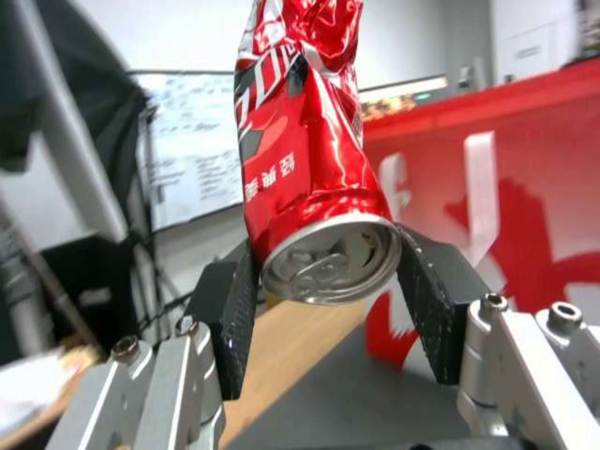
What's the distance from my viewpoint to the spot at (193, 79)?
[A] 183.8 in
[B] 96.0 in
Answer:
[B]
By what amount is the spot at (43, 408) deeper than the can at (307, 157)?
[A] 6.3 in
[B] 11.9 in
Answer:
[B]
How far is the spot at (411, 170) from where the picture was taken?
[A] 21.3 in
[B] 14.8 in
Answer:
[B]
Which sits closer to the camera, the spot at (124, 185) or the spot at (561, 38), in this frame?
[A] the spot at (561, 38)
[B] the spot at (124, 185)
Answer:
[B]
